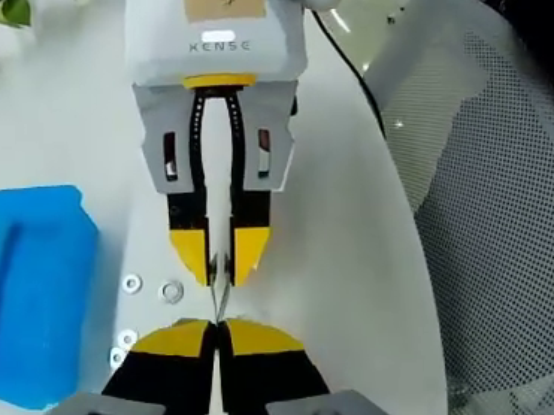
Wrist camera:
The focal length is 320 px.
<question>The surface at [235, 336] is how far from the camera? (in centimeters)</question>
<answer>10.1 centimeters</answer>
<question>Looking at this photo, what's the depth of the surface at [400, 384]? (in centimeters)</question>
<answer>18.9 centimeters</answer>
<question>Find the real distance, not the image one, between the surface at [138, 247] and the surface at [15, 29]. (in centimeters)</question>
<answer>57.2 centimeters</answer>
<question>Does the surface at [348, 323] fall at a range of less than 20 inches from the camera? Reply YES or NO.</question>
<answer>YES</answer>
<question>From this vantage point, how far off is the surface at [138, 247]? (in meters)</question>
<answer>0.234 meters</answer>
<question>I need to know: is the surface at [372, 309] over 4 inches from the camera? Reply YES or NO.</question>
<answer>YES</answer>
